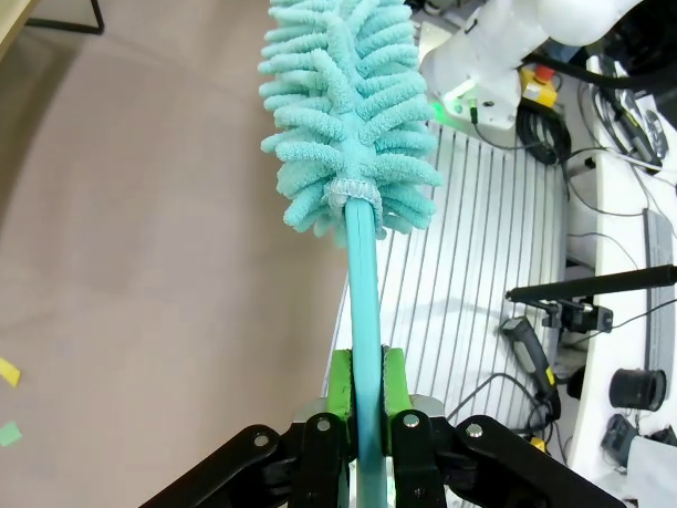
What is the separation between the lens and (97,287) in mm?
371

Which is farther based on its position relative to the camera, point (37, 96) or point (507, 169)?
point (507, 169)

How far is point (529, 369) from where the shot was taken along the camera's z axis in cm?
66.4

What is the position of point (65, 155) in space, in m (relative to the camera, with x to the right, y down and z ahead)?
(-0.312, -0.113, 0.376)

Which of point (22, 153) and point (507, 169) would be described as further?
point (507, 169)

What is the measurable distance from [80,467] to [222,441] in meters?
0.172

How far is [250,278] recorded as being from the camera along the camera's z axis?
42.5 cm

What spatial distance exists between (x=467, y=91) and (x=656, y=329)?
2.151ft

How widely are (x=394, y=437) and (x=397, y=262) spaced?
552mm

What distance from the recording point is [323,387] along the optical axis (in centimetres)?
43.0

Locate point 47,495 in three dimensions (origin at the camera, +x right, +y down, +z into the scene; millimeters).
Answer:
(-332, 272, 306)

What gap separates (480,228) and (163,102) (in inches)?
22.12

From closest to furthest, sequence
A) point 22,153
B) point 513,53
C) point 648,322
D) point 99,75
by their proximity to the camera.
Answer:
point 22,153
point 99,75
point 513,53
point 648,322

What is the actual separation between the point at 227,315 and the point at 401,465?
1.151 ft

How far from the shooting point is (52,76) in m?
0.378

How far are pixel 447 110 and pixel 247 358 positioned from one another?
566mm

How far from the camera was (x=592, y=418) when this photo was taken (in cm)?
59.9

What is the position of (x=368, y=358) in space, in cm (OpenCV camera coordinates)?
(1.0, 3.5, 13.1)

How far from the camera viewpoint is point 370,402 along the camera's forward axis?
0.413 ft

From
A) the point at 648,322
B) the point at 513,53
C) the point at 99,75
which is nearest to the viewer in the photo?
the point at 99,75

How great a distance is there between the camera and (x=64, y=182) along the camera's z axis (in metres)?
0.373

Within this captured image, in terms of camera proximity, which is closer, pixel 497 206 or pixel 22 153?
pixel 22 153

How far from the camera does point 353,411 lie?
0.122 m
